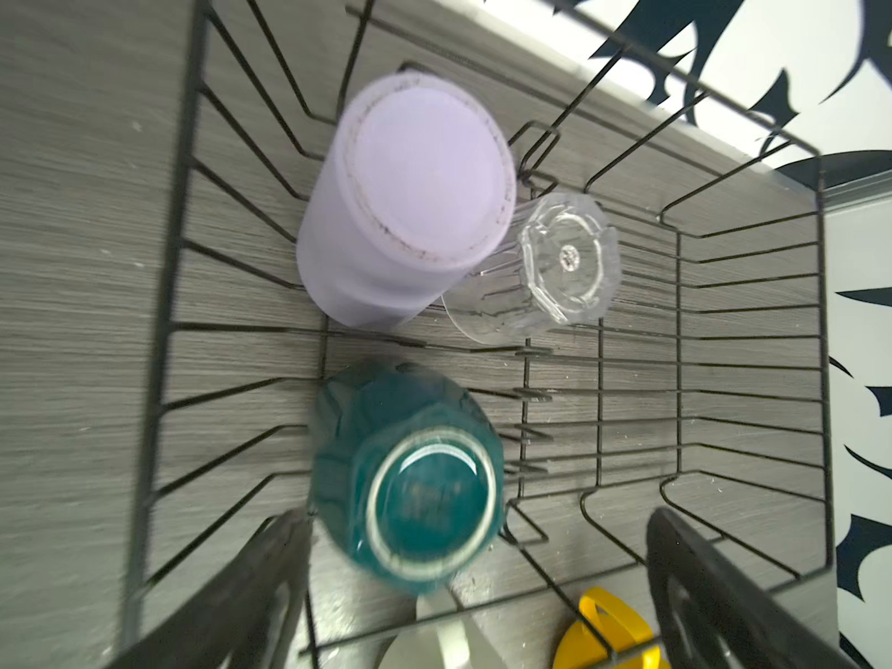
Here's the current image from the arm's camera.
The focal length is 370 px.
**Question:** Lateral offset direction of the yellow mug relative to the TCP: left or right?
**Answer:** right

